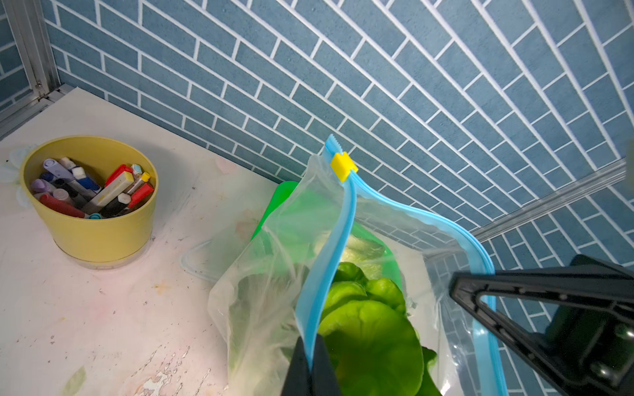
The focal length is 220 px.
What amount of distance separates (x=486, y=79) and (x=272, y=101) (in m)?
0.422

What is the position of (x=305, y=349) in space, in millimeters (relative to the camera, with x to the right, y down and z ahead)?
(-2, 47, 81)

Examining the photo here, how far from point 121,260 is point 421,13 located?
589 millimetres

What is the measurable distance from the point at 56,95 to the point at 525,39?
34.14 inches

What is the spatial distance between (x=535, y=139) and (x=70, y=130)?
3.184 ft

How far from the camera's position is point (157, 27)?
0.393 metres

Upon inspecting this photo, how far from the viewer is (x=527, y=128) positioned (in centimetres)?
49.5

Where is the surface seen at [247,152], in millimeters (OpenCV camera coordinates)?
(-162, -143, 577)

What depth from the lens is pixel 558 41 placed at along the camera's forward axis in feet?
1.236

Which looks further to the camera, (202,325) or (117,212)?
(202,325)

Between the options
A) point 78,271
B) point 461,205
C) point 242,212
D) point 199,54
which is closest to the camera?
point 78,271

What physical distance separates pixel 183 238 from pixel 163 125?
0.282 metres

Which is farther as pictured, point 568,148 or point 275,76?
point 568,148

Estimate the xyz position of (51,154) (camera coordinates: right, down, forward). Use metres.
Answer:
(-0.298, -0.064, 0.256)

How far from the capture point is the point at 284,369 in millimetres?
179

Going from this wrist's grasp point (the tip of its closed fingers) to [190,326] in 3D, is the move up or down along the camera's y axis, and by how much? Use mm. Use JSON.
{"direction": "down", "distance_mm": 124}

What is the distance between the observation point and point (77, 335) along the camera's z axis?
294 mm

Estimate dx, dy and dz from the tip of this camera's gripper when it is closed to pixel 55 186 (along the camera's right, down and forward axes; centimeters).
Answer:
(-29.9, -8.0, 16.5)

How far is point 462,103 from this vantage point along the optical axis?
46.0 centimetres

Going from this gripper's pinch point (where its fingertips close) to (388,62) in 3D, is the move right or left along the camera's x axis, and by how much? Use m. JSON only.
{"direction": "right", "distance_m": 0.145}

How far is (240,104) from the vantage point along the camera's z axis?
1.596 feet

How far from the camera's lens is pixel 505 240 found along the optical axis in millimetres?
725

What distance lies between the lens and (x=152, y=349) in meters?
0.326

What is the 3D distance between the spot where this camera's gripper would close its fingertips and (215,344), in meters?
0.353

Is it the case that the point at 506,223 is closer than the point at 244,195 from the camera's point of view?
No

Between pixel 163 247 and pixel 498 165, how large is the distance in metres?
0.789

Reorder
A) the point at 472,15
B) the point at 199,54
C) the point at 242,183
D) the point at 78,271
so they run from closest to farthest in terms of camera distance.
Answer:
the point at 78,271 → the point at 472,15 → the point at 199,54 → the point at 242,183
